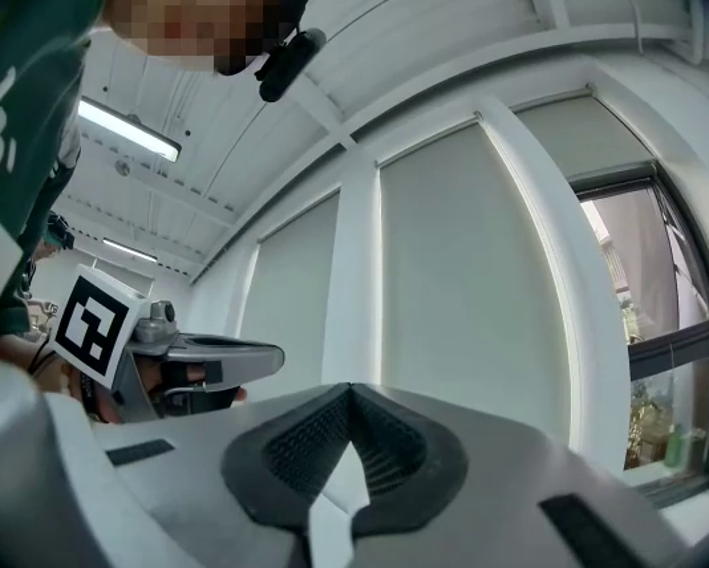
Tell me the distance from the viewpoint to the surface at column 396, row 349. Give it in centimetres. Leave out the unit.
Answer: 86.1
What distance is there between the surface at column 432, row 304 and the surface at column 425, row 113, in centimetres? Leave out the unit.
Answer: 114.2
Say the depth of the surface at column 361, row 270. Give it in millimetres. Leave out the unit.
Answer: 949
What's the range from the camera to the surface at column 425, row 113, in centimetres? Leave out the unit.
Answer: 96.5
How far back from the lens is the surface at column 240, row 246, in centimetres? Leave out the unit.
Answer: 232.3
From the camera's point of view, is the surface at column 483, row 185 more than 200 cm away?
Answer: No
